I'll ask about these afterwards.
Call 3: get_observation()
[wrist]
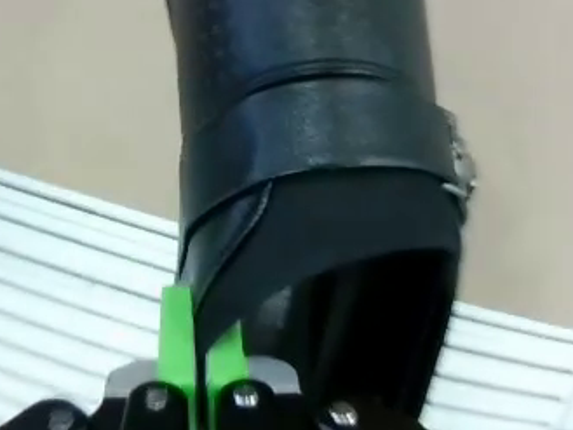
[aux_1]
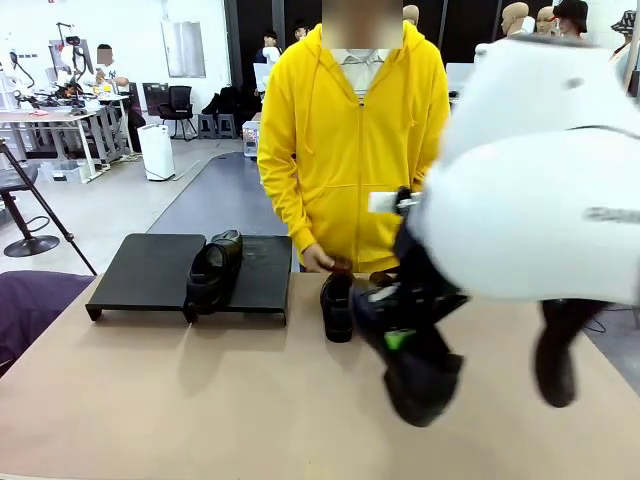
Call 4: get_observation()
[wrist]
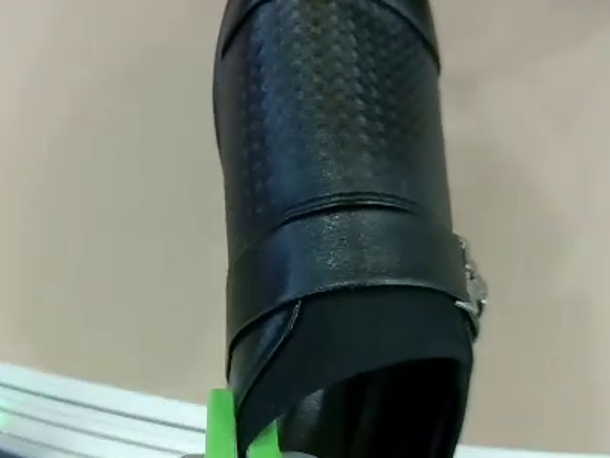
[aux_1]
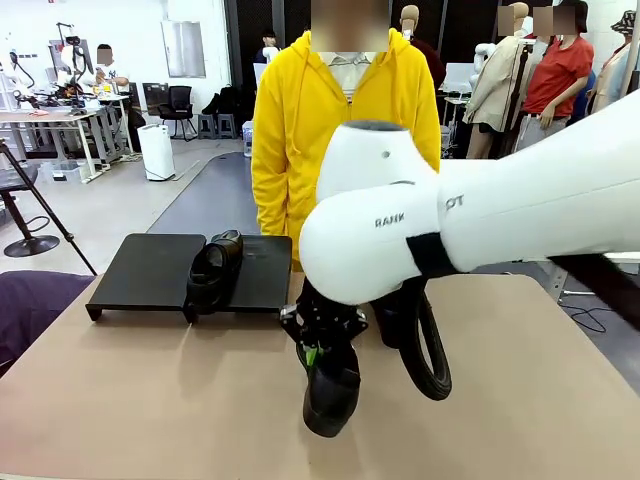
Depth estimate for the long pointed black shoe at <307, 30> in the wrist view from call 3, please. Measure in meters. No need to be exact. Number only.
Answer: 0.14
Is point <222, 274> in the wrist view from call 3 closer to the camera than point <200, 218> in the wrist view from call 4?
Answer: Yes.
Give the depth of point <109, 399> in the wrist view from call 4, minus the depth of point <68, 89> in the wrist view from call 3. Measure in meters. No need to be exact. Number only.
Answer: 0.10
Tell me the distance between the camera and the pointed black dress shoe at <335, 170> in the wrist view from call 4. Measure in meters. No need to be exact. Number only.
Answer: 0.14
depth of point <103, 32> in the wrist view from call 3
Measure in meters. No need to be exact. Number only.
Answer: 0.37
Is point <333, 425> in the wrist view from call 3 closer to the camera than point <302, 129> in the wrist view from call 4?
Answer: Yes.
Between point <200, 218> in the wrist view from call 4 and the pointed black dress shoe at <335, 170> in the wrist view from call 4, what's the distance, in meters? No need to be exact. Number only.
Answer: 0.17
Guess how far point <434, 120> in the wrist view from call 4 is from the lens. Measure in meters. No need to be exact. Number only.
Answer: 0.17
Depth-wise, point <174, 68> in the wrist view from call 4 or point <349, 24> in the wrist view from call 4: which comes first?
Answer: point <349, 24> in the wrist view from call 4
